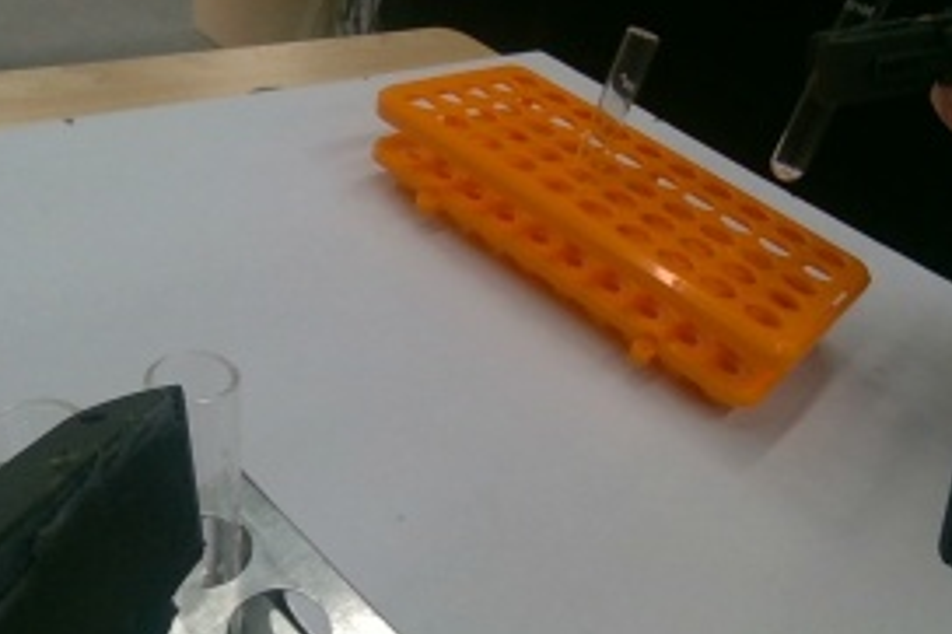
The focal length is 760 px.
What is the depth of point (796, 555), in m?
0.29
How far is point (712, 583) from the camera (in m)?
0.27
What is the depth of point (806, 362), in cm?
39.5
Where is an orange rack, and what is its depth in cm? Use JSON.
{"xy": [719, 285], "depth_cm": 33.4}
